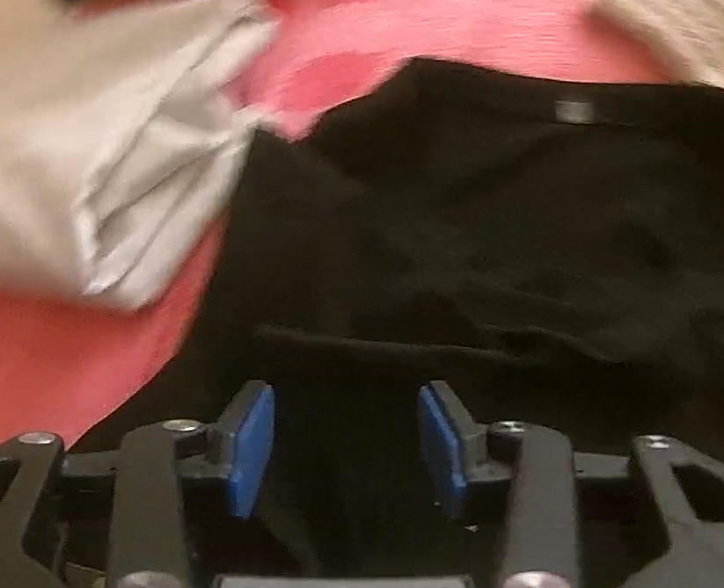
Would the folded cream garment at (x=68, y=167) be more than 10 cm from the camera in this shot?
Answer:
yes
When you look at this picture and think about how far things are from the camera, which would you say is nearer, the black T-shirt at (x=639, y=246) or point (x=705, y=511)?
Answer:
point (x=705, y=511)
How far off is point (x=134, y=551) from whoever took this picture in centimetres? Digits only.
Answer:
6.4
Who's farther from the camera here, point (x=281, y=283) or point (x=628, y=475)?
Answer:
point (x=281, y=283)
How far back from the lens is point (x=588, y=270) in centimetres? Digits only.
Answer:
24.4
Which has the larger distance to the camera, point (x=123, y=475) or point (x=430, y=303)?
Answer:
point (x=430, y=303)
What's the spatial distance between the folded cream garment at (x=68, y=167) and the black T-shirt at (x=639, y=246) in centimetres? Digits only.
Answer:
24.7
